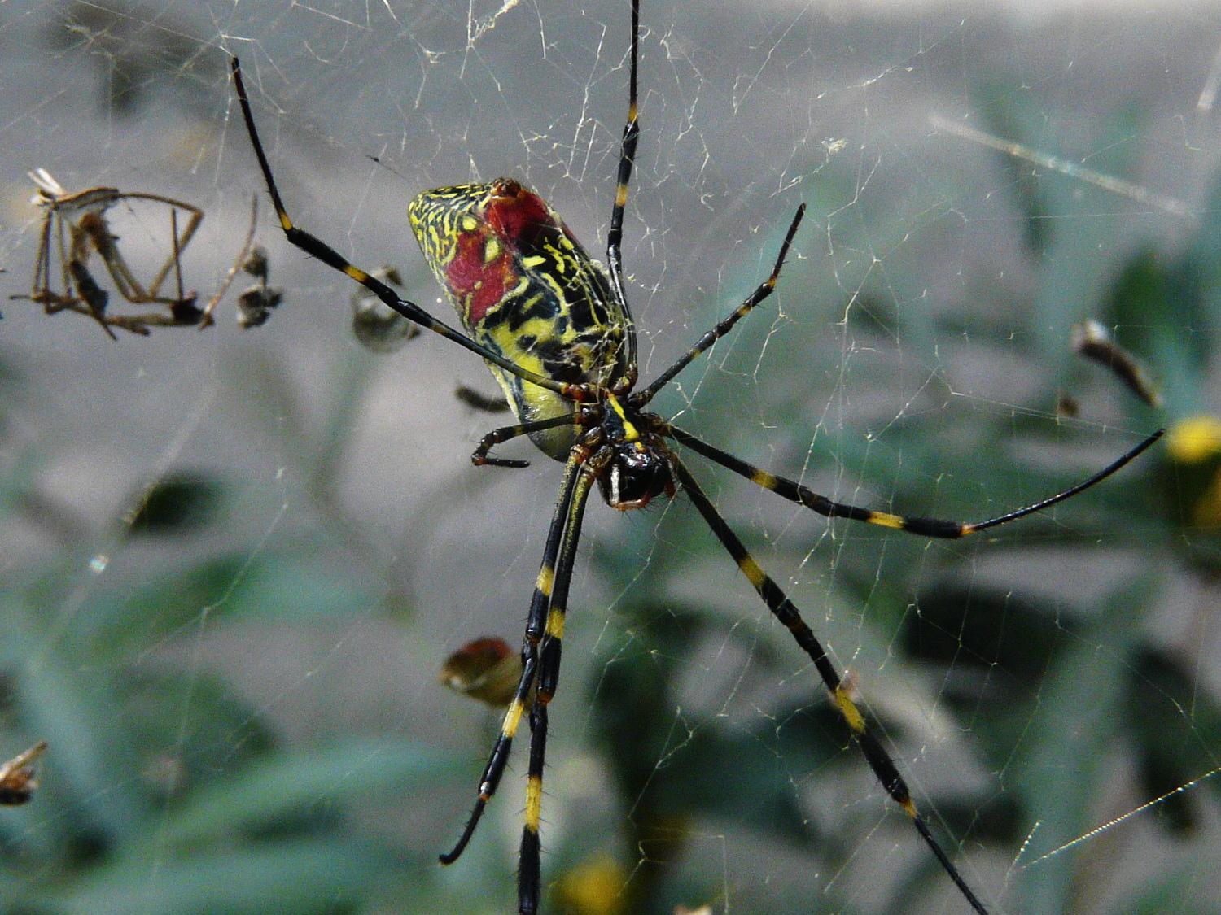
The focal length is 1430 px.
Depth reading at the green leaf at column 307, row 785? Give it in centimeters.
18.3 cm
